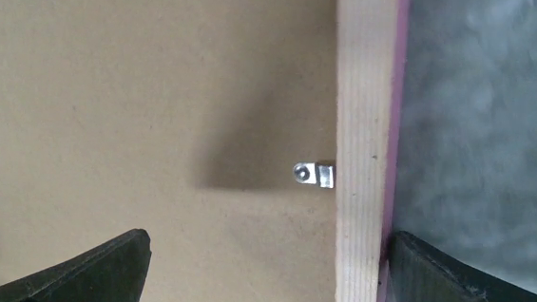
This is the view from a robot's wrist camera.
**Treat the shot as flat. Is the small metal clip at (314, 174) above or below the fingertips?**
Above.

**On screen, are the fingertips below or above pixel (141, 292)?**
Above.

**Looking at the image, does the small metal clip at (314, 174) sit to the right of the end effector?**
Yes.

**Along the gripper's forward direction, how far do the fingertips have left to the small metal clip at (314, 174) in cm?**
2.0

